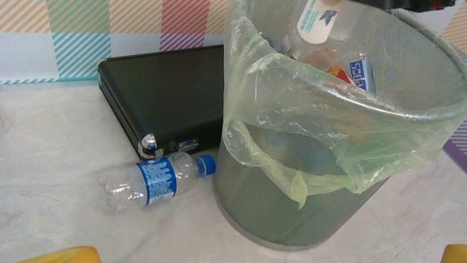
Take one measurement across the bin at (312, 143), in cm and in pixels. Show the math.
Real size ≈ 20.4 cm
Opposite edges: (224, 108), (458, 126)
Size in the image = √((458 − 224)² + (126 − 108)²) = 235 px
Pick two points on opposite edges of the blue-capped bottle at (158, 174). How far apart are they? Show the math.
Real size ≈ 5.2 cm
Opposite edges: (155, 160), (164, 199)
Size in the image = √((164 − 155)² + (199 − 160)²) = 40 px
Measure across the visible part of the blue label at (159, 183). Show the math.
Real size ≈ 5.2 cm
Opposite edges: (154, 160), (163, 199)
Size in the image = √((163 − 154)² + (199 − 160)²) = 40 px
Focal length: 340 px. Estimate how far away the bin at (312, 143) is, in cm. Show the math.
Distance = focal length × real size ÷ size in the image = 340 × 20.4 ÷ 235 = 29.5 cm
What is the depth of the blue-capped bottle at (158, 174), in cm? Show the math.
Distance = focal length × real size ÷ size in the image = 340 × 5.2 ÷ 40 = 44.2 cm
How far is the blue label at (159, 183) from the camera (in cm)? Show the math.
Distance = focal length × real size ÷ size in the image = 340 × 5.2 ÷ 40 = 44.2 cm
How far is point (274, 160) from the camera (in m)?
0.315
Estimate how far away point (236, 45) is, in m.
0.295
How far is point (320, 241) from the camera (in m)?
0.475
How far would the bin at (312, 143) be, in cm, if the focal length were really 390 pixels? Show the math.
Distance = focal length × real size ÷ size in the image = 390 × 20.4 ÷ 235 = 33.9 cm
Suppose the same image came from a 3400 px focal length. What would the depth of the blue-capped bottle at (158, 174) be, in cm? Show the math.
Distance = focal length × real size ÷ size in the image = 3400 × 5.2 ÷ 40 = 442.0 cm
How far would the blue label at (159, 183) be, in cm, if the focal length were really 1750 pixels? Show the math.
Distance = focal length × real size ÷ size in the image = 1750 × 5.2 ÷ 40 = 227.5 cm
